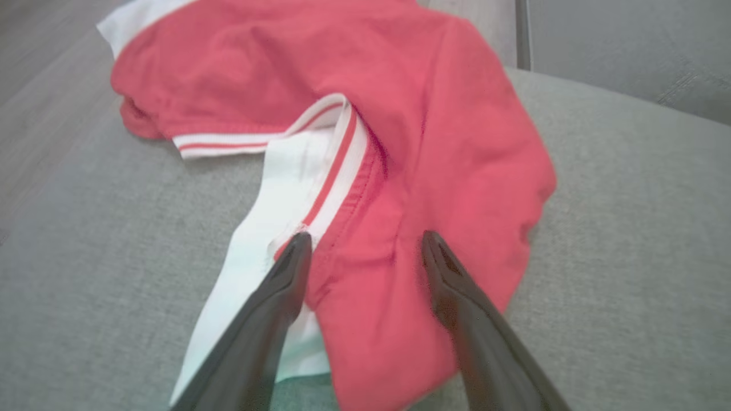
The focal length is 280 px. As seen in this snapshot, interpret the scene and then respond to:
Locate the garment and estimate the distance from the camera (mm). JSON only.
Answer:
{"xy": [457, 142], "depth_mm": 120}

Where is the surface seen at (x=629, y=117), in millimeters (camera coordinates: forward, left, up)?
(192, -189, 73)

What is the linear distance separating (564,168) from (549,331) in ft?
0.319

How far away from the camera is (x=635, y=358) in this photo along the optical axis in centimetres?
11.1

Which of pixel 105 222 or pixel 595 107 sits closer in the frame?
pixel 105 222

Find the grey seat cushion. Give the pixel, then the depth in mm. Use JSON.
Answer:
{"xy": [627, 229], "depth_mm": 141}

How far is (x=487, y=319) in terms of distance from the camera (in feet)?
0.228

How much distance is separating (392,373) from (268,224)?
8.3 centimetres

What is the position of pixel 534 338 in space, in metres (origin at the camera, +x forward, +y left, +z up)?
(0.114, -0.070, -0.050)

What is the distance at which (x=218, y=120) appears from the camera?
0.160 metres

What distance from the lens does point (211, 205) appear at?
0.142m

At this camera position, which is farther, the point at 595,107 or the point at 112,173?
the point at 595,107

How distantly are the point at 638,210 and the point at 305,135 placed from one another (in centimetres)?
18.7

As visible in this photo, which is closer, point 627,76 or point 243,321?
point 243,321

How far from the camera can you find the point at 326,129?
15.0 cm

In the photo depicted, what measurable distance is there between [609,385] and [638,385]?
0.013 meters

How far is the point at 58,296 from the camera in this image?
0.398 ft

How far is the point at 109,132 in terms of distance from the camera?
0.548 feet

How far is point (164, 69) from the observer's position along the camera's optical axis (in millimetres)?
162
